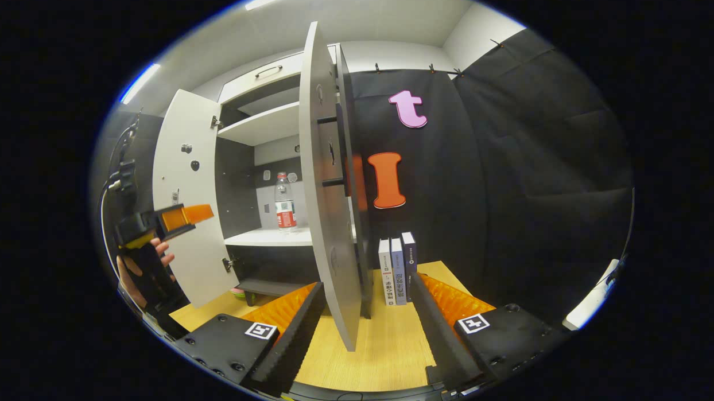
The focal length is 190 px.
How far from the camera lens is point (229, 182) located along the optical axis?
23.78 inches

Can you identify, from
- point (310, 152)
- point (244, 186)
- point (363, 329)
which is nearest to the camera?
point (310, 152)

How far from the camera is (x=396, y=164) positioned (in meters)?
0.86

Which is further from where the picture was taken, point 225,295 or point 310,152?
point 225,295

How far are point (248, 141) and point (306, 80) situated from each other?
2.107 ft

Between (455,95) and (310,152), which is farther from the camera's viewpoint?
(455,95)

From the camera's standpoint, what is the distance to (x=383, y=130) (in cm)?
86.3

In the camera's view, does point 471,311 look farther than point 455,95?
No

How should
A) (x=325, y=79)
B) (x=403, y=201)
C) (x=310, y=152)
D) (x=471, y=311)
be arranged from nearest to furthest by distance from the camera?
(x=471, y=311)
(x=310, y=152)
(x=325, y=79)
(x=403, y=201)

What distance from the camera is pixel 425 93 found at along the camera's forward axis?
2.742 feet

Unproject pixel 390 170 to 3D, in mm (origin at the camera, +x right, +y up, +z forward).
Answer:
(163, 168, 866)

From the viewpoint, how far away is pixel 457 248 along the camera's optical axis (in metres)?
0.86

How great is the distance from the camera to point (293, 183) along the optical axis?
773 mm

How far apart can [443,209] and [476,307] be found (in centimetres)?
86.9

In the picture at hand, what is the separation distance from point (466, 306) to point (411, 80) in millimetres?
1202

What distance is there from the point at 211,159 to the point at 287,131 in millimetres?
345

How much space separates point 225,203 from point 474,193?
1.16m

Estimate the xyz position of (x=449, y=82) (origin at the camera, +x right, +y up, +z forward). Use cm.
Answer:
(57.2, 84.0, 80.3)

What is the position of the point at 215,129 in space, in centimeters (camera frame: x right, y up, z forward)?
(-53.8, 30.8, 48.9)

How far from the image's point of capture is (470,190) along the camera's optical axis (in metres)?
0.83

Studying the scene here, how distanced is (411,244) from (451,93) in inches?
40.03

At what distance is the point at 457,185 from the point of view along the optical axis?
0.84 m

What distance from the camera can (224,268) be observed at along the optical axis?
0.49 meters
